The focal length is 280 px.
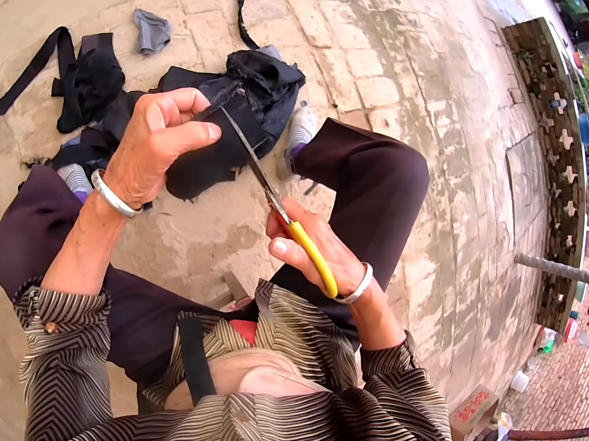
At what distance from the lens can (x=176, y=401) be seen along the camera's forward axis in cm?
30.9

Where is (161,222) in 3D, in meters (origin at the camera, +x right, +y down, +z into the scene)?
(-0.355, 0.004, 0.700)

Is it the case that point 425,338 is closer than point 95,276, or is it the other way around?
point 95,276

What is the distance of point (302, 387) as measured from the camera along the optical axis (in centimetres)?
32.0

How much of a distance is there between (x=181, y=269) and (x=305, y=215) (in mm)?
558

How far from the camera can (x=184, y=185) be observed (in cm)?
70.9

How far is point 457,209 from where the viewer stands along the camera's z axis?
1.193 meters

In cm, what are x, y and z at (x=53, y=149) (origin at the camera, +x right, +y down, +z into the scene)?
(-64.9, -20.9, 55.2)

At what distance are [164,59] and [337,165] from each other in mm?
587

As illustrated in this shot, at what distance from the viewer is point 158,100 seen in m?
0.192

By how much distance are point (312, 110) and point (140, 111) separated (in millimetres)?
715

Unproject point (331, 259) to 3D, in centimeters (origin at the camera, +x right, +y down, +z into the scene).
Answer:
(3.8, 3.9, 28.5)

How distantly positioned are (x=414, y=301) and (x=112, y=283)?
3.733ft

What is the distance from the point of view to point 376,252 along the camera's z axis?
435 mm

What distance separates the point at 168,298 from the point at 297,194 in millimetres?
542

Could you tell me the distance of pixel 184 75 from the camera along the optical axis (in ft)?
2.095

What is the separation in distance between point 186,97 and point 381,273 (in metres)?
0.385

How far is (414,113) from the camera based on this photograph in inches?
40.06

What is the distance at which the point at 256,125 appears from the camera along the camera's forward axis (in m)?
0.246

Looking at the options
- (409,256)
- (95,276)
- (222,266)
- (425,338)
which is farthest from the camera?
(425,338)

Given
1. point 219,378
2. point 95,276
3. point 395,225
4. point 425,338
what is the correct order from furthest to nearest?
point 425,338 > point 395,225 > point 219,378 > point 95,276

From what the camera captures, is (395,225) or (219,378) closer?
(219,378)

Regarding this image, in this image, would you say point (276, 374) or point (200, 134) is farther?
point (276, 374)
